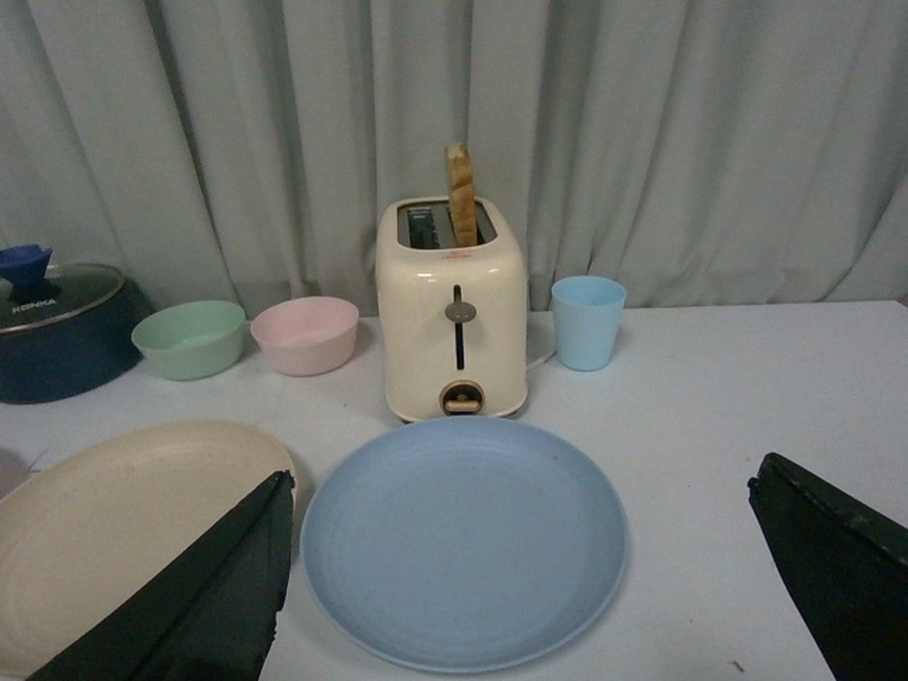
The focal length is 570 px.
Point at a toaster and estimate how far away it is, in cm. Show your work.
Pixel: (451, 304)
Endpoints: (379, 312), (527, 302)
Apparent span = √((527 − 379)² + (312 − 302)²) = 148 px
Physical span ≈ 12.4 cm
Depth = focal length × physical span ÷ apparent span = 570 × 12.4 ÷ 148 = 47.8 cm
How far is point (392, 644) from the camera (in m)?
0.332
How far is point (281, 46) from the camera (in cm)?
54.0
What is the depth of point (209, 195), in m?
0.620
